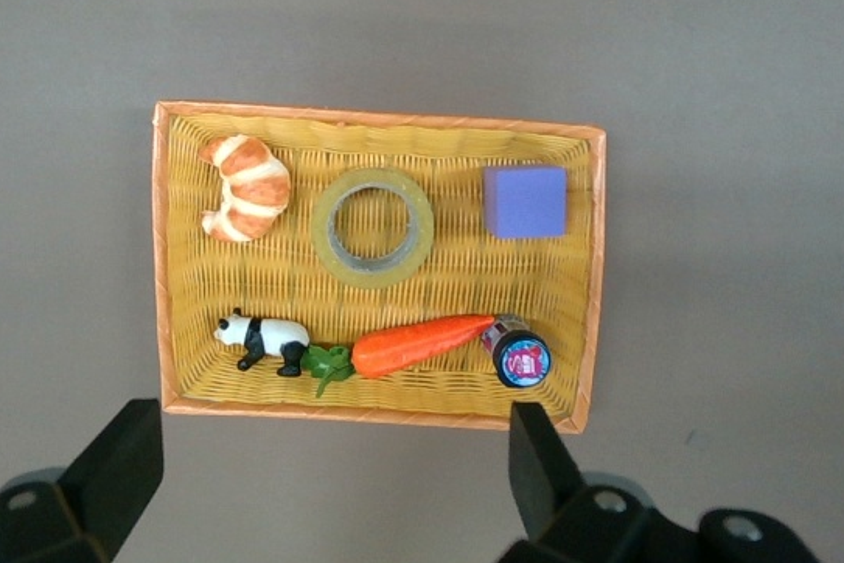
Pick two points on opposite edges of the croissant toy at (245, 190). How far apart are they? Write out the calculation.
Actual size ≈ 9.5 cm
Edges: (243, 135), (247, 239)
Size in the image = √((247 − 243)² + (239 − 135)²) = 104 px
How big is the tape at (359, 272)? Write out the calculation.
Actual size ≈ 11.0 cm
Edges: (311, 228), (432, 228)
Size in the image = 432 − 311 = 121 px
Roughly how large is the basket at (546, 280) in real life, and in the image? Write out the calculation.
Actual size ≈ 40.1 cm
Edges: (153, 255), (601, 278)
Size in the image = √((601 − 153)² + (278 − 255)²) = 449 px
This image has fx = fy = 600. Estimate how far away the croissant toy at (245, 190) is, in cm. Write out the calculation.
Depth = focal length × actual size ÷ size in the image = 600 × 9.5 ÷ 104 = 54.8 cm
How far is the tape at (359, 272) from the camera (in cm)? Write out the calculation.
Depth = focal length × actual size ÷ size in the image = 600 × 11.0 ÷ 121 = 54.5 cm
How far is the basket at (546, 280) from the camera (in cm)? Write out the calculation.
Depth = focal length × actual size ÷ size in the image = 600 × 40.1 ÷ 449 = 53.6 cm
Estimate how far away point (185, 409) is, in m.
0.552
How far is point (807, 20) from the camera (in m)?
0.581
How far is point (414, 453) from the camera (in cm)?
62.9
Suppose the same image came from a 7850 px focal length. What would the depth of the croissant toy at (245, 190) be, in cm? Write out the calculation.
Depth = focal length × actual size ÷ size in the image = 7850 × 9.5 ÷ 104 = 717.1 cm
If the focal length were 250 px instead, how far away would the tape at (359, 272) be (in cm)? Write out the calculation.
Depth = focal length × actual size ÷ size in the image = 250 × 11.0 ÷ 121 = 22.7 cm
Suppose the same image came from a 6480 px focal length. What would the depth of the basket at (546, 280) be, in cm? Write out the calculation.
Depth = focal length × actual size ÷ size in the image = 6480 × 40.1 ÷ 449 = 578.7 cm
